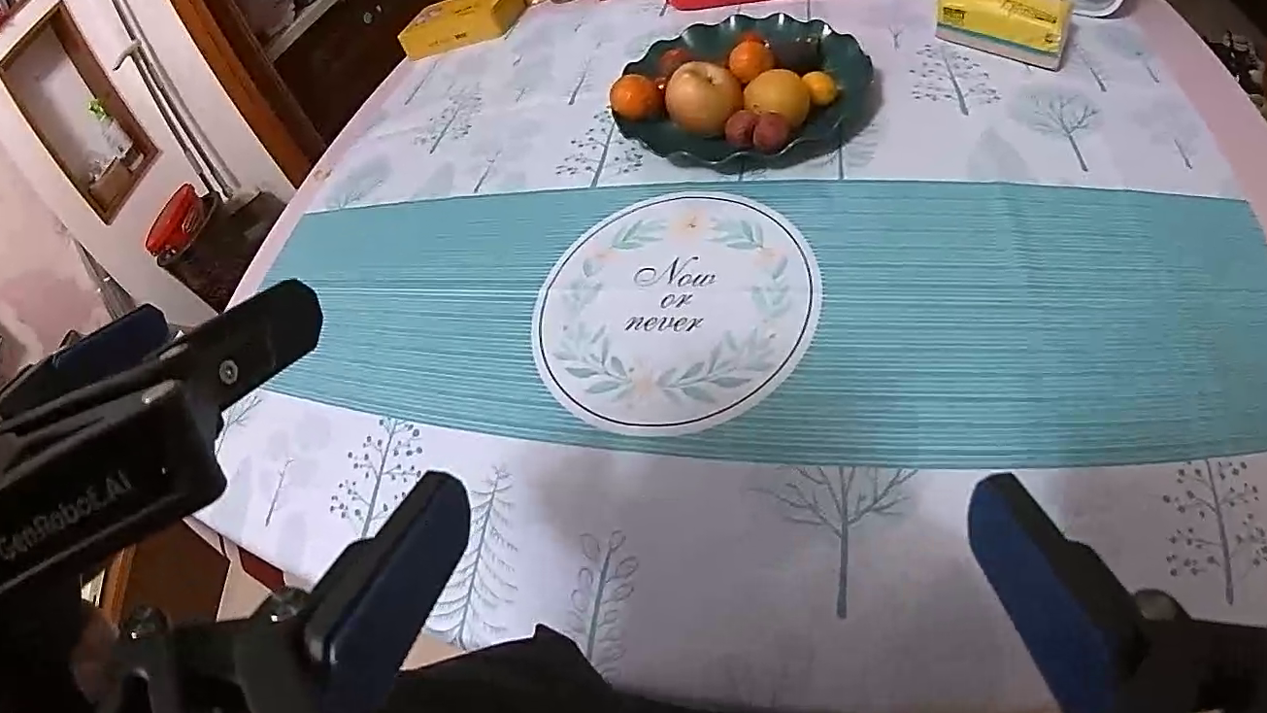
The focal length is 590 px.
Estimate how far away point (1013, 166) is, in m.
0.425
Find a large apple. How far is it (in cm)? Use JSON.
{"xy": [705, 97], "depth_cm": 45.5}
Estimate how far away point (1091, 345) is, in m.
0.324
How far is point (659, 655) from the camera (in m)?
0.268
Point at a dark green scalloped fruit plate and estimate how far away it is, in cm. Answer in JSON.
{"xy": [849, 92], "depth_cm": 49.1}
